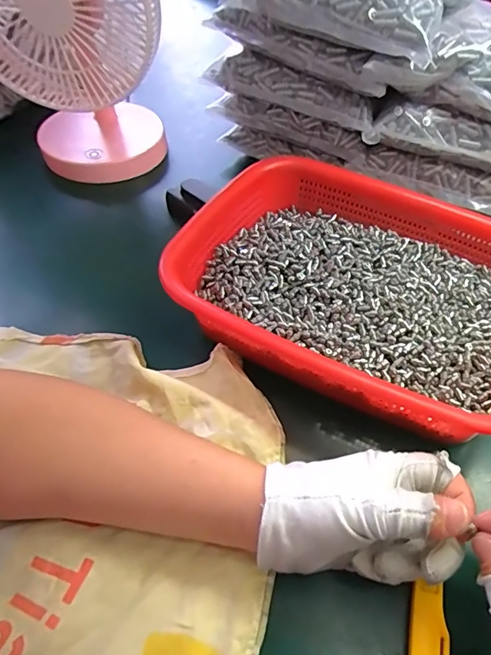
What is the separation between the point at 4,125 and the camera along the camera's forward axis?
22.42 inches

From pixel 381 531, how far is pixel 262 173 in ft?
1.038

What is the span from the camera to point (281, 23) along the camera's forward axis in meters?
0.381

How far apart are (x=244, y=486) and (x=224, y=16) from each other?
422mm

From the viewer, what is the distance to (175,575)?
0.261 m

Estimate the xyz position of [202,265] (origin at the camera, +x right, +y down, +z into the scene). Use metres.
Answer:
(-0.032, -0.050, 0.369)

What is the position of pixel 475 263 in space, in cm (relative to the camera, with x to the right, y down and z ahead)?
(21.2, -5.8, 36.8)

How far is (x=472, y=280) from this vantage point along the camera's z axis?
1.165 ft

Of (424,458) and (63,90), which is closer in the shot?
(424,458)

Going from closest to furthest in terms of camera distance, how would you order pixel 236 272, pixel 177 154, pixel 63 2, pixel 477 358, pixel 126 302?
pixel 477 358
pixel 236 272
pixel 63 2
pixel 177 154
pixel 126 302

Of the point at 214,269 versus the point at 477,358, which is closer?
the point at 477,358

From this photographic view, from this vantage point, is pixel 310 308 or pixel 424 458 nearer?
pixel 424 458

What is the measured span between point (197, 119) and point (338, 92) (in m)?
0.236

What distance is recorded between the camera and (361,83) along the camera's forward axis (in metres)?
0.366

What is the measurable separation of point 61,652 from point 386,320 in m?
0.282

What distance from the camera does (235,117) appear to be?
492mm

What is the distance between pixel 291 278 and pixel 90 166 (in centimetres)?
27.7

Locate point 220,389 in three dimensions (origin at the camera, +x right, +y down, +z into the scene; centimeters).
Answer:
(-1.6, 4.8, 33.4)

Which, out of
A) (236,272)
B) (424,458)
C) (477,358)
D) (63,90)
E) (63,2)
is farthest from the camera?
(63,90)

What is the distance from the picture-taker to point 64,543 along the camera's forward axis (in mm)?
275

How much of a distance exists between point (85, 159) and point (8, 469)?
1.152ft

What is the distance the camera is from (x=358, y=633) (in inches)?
9.53

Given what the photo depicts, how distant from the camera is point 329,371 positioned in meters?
0.267
